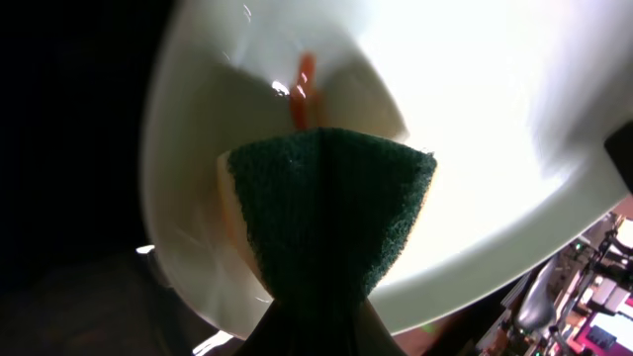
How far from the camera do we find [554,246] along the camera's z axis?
15.5 cm

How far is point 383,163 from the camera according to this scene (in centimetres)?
7.1

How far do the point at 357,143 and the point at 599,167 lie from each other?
0.455 feet

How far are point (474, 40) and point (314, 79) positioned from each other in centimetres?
5.2

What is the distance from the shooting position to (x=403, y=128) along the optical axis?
109 mm

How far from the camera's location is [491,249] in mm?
166

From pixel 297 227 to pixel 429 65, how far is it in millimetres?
67

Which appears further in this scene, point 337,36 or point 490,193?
point 490,193

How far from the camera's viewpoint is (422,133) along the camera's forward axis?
0.113 m

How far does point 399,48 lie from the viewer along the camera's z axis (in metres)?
0.093

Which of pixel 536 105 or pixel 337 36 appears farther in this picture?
pixel 536 105

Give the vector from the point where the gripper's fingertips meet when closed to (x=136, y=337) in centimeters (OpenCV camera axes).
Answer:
(-5.4, 1.5, 0.1)

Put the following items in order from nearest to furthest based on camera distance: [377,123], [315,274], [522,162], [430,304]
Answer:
1. [315,274]
2. [377,123]
3. [522,162]
4. [430,304]

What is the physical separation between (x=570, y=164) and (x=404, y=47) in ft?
0.361

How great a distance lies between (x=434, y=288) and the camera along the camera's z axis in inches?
6.47

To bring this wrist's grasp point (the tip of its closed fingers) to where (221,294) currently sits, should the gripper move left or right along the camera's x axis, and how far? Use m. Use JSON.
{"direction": "left", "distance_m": 0.033}

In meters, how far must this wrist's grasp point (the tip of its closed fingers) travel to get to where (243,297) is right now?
0.034

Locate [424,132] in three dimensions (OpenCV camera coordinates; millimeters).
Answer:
(38, -17, 114)

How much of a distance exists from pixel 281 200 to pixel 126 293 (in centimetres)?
5.6

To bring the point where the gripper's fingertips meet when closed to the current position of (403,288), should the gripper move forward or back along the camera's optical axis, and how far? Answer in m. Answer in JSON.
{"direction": "forward", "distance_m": 0.066}

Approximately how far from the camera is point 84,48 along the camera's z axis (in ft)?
0.201

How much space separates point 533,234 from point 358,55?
135 mm

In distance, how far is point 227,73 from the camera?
0.248ft

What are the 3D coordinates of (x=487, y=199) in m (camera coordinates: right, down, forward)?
(0.078, 0.010, 0.147)

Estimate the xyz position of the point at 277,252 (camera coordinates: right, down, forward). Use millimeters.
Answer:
(-9, 16, 69)

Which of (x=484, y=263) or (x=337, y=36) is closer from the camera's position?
(x=337, y=36)

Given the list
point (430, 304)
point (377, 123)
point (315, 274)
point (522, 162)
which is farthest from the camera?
point (430, 304)
